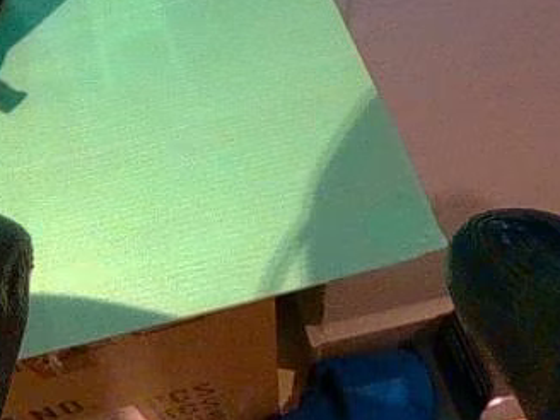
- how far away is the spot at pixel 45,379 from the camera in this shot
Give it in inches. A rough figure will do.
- about 16 in
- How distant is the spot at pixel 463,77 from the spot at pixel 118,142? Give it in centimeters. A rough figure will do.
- about 23 cm
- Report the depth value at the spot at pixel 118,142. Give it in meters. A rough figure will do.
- about 0.31 m
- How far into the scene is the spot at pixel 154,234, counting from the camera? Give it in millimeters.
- about 286 mm
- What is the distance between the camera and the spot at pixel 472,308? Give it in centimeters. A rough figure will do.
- about 10 cm
